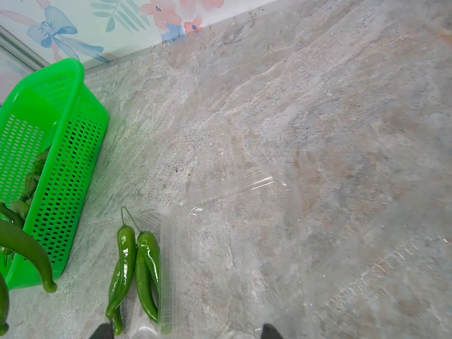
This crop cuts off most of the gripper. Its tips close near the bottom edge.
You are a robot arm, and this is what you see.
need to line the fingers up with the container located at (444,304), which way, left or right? right
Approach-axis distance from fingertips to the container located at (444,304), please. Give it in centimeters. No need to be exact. approx. 7 cm
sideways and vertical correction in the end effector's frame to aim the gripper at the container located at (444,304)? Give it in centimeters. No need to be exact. right by 19 cm and down by 7 cm
